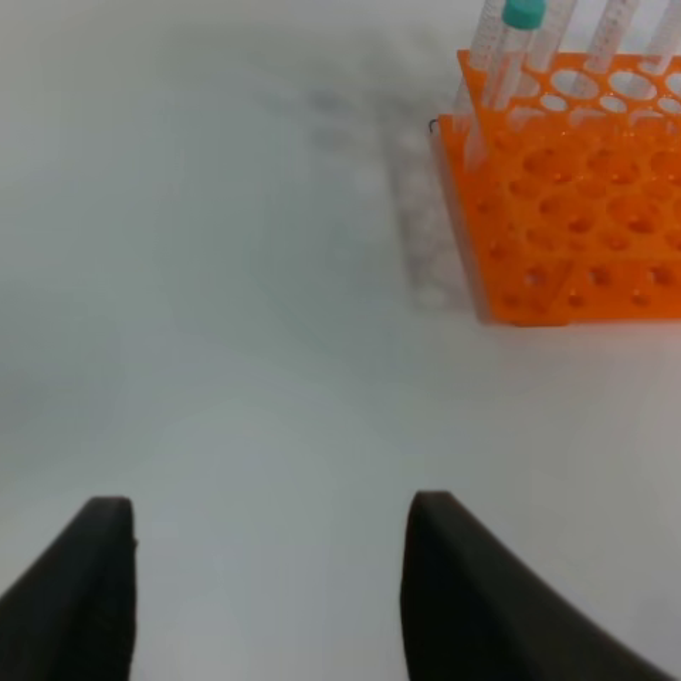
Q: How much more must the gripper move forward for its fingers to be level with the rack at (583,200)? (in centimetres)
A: 28.5 cm
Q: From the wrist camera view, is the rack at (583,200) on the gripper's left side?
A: nope
